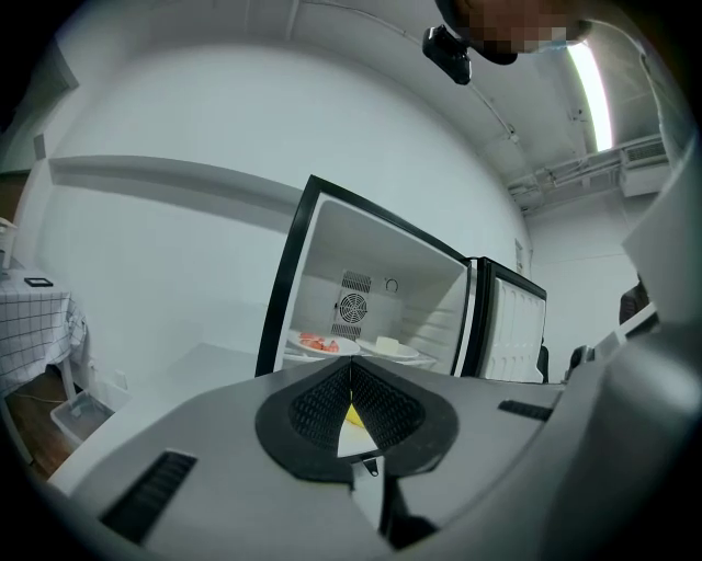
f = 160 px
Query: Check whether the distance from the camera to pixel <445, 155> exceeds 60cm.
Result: Yes.
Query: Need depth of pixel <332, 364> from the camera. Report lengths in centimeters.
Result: 10cm.
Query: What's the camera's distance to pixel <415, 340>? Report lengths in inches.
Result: 17in.
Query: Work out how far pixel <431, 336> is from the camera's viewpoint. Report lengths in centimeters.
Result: 39cm.
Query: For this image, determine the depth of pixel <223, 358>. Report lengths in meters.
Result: 0.51m.
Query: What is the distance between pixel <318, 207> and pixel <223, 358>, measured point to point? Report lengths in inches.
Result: 26in.
